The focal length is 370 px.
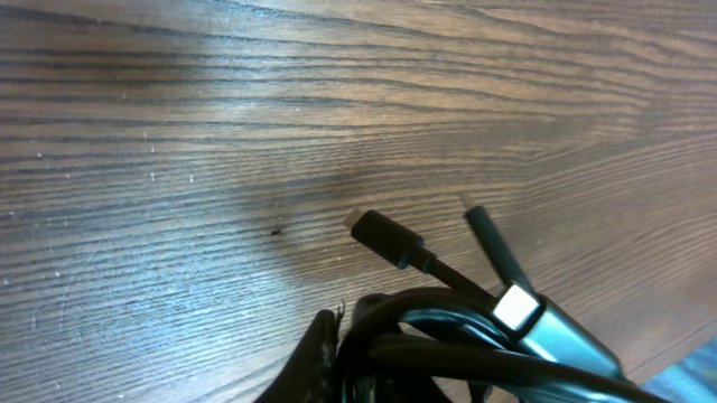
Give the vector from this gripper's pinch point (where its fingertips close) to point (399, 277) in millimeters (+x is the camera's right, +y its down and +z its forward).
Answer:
(23, 9, 112)

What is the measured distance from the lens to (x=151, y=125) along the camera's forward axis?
12.5 cm

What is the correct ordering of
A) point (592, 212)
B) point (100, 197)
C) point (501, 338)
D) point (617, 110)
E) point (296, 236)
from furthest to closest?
point (592, 212), point (617, 110), point (296, 236), point (100, 197), point (501, 338)

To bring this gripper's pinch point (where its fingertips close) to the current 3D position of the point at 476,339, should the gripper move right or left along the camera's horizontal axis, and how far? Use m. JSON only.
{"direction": "right", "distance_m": 0.033}

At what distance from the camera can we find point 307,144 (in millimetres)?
153

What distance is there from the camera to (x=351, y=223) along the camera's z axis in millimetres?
178

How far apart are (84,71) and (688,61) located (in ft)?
1.189

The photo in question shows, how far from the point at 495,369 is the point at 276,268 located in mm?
115

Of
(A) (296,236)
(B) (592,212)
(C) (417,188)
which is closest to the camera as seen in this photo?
(A) (296,236)

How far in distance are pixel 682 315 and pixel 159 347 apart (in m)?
0.596

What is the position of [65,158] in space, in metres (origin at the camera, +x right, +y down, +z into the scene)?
(-0.096, -0.014, 0.117)

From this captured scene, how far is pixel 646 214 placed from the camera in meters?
0.319

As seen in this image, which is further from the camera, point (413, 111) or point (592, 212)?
point (592, 212)

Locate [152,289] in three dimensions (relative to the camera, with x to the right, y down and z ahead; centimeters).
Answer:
(-8.3, 3.5, 14.5)

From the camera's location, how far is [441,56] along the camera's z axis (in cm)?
16.7

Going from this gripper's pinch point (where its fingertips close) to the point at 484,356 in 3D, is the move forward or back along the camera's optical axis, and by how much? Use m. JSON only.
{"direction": "back", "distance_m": 0.021}

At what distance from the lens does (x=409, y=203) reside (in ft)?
0.624

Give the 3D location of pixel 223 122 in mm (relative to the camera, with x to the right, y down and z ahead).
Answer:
(-51, -30, 135)

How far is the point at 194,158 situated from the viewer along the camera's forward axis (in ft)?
0.443

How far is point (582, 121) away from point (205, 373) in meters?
0.260

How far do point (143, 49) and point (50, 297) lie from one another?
9.4 centimetres

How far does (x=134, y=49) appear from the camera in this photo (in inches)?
4.54

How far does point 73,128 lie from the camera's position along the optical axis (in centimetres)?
11.5

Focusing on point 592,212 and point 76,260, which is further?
point 592,212

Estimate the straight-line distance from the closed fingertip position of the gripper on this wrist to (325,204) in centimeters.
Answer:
8.1

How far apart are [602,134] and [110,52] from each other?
278 mm

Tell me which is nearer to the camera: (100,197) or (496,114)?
(100,197)
